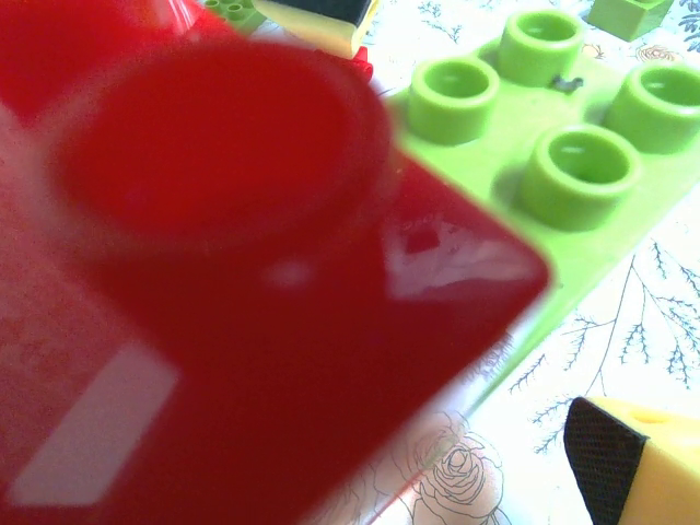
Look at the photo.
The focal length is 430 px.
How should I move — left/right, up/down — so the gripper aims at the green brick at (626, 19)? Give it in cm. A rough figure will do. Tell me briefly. About 16 cm to the right and 9 cm up.
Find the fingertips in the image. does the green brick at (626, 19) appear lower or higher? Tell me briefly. The green brick at (626, 19) is higher in the image.
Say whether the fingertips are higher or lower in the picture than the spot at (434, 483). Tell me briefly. In the picture, the fingertips appear higher than the spot at (434, 483).
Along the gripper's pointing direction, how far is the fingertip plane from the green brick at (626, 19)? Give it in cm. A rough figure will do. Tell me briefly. 21 cm along the approach axis.
